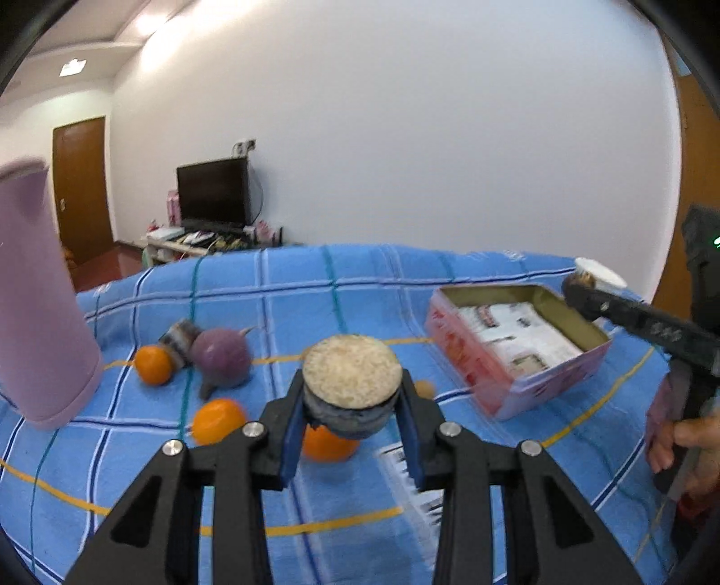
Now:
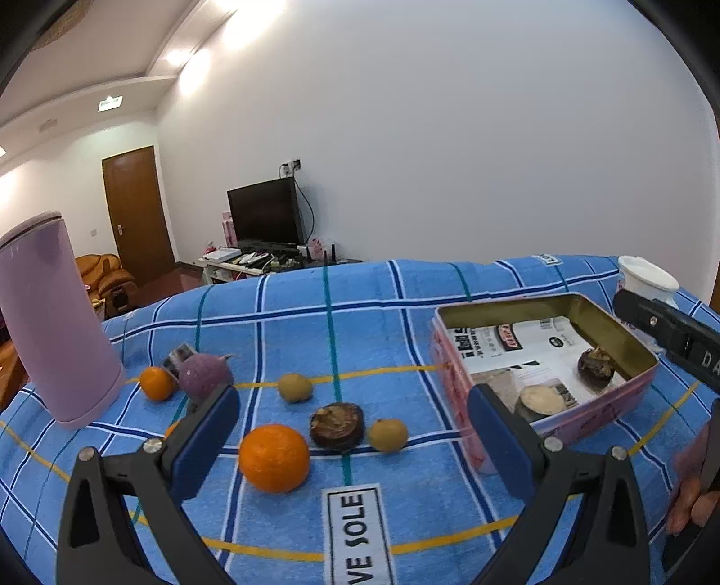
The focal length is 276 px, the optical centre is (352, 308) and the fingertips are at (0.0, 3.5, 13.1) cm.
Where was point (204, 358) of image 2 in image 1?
[228, 332]
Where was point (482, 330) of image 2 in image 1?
[466, 309]
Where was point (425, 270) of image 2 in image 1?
[416, 255]
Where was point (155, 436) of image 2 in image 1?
[171, 425]
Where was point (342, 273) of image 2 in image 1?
[342, 252]
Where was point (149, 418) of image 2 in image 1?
[153, 406]
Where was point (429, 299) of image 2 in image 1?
[421, 280]
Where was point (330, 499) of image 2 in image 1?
[385, 457]
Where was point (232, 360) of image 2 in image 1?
[251, 334]
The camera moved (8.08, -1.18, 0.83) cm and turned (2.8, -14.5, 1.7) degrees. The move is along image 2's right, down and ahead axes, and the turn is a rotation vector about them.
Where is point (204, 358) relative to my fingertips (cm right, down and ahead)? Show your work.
Same point in image 1: (228, 332)
Lens distortion: too large to triangulate
Depth by eye: about 21.2 cm
Right of the camera: about -12.8 cm
Down from the camera: about 4.4 cm
Offset = (right, down, depth) - fingertips = (-12.8, 4.4, 21.2) - (0.0, 3.5, 13.1) = (-12.8, 0.9, 8.1) cm
Between the fingers? no
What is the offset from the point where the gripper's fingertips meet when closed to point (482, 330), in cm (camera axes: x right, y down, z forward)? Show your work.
Same point in image 1: (466, 309)
Lens distortion: small
Corrected for the turn = (466, 309) rotated by (-2.8, 14.5, -1.7) degrees = (560, 319)
Disparity in x = 560 - 482 = 78 px
Pixels from centre = 560 - 352 = 208 px
Depth = (focal length * move right - pixels from centre * move ahead) / disparity = (276 * 8.08 - 208 * 0.83) / 78 = (2230.08 - 172.64) / 78 = 2057.44 / 78 = 26.4 cm
Right of the camera: about 13.5 cm
Down from the camera: about 2.3 cm
Offset = (right, down, depth) - fingertips = (13.5, 2.3, 26.4) - (0.0, 3.5, 13.1) = (13.5, -1.2, 13.3) cm
Between the fingers? no
